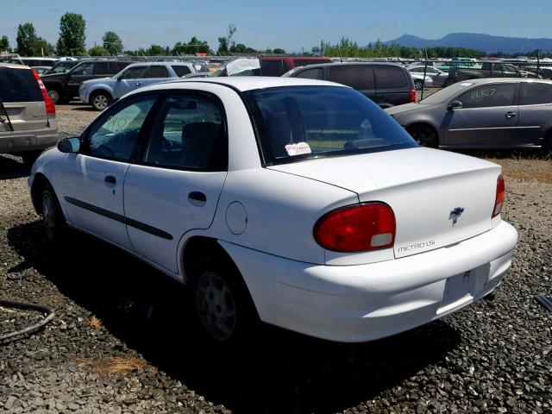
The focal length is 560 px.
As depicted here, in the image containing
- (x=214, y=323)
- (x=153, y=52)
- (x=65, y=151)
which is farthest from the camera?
(x=153, y=52)

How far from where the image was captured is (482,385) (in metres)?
3.13

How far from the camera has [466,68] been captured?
72.5 feet

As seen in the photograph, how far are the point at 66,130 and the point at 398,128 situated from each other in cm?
1181

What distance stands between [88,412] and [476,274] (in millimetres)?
2230

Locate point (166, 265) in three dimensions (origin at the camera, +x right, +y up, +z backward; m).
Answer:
(-0.73, -0.39, -3.77)

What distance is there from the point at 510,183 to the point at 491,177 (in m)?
5.94

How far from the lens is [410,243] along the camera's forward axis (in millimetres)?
2885

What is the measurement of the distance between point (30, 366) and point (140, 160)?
5.01 ft

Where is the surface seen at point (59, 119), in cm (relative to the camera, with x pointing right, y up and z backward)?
(-660, 268, -1709)

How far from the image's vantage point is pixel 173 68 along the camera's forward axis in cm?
2039

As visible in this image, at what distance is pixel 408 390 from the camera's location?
122 inches

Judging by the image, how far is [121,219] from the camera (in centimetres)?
414

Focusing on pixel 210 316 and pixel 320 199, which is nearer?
pixel 320 199

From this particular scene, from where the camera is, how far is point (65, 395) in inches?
120

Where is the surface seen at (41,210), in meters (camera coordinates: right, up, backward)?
(-2.38, -0.04, -5.69)

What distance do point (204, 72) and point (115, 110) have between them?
1649cm

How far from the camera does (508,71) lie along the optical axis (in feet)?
85.4

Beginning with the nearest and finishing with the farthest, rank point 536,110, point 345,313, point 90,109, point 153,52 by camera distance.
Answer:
point 345,313, point 536,110, point 90,109, point 153,52

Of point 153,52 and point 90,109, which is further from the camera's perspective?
point 153,52

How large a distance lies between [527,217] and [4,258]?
224 inches

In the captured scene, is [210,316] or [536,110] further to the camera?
[536,110]

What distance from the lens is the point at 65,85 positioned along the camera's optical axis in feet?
74.3
